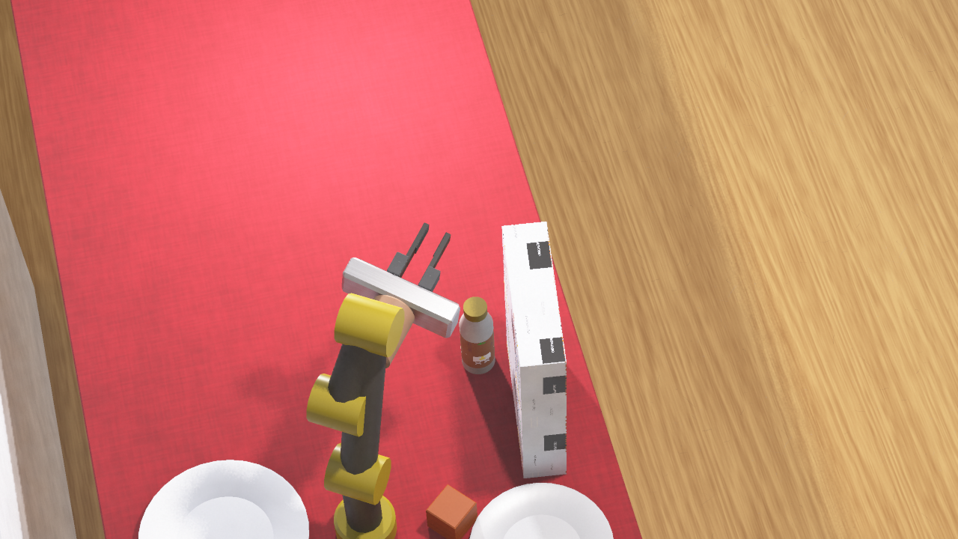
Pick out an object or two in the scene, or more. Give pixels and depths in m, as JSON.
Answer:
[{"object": "box", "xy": [535, 349], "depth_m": 2.731}]

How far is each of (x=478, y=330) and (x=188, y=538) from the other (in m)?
0.44

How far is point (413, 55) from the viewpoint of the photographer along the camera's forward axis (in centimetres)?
332.6

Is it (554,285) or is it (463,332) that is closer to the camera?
(554,285)

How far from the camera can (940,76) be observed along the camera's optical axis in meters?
4.28

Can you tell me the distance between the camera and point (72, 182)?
3.22 m

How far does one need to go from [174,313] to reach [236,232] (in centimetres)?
14.8

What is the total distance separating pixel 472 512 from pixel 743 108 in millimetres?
1573

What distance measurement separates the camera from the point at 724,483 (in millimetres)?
3834

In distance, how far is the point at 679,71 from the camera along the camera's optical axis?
4.31m

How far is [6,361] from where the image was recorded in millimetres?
3315

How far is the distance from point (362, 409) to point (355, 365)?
6.1cm

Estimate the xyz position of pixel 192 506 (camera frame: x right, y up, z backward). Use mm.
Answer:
(-357, -296, -2931)

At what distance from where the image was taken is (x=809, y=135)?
4220 millimetres

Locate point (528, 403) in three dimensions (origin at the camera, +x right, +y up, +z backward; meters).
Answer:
(0.058, -0.159, -2.789)

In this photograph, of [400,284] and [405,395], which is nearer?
[400,284]

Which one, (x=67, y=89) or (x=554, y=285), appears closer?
(x=554, y=285)

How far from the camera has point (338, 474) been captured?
276.6 centimetres
